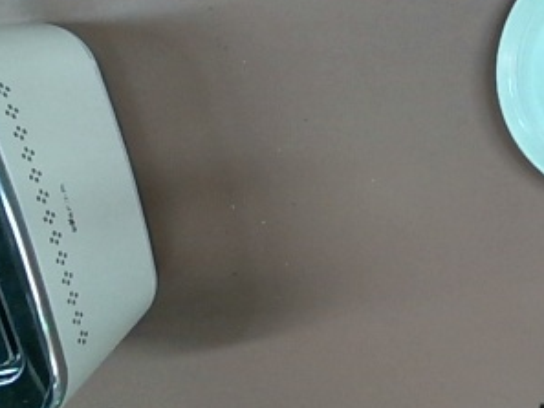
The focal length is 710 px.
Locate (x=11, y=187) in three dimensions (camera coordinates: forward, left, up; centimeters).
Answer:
(42.4, 14.4, 1.0)

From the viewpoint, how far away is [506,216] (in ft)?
1.79

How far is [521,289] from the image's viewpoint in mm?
558

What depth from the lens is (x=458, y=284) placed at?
566 millimetres

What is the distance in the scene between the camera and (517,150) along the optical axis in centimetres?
52.9

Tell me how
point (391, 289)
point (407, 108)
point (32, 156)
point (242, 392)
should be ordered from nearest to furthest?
1. point (32, 156)
2. point (407, 108)
3. point (391, 289)
4. point (242, 392)

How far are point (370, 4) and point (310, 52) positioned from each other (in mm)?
59

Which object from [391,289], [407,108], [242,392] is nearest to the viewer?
[407,108]

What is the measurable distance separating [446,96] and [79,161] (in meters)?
0.27

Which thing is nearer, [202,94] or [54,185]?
[54,185]

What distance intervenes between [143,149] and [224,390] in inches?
8.57

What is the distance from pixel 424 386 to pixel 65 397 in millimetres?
289

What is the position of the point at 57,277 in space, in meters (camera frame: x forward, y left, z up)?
(0.452, 0.126, -0.043)

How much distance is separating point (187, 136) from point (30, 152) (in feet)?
0.50

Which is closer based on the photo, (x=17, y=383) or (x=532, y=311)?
(x=17, y=383)

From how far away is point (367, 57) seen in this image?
53.2 centimetres

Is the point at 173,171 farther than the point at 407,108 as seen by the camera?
Yes

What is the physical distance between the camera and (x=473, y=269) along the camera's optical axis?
561mm

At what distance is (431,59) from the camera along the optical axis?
0.52 metres

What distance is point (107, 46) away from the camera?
569mm

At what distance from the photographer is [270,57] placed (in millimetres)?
547

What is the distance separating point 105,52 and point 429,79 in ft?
0.83

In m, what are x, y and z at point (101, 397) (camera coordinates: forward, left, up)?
(0.655, 0.144, -0.167)
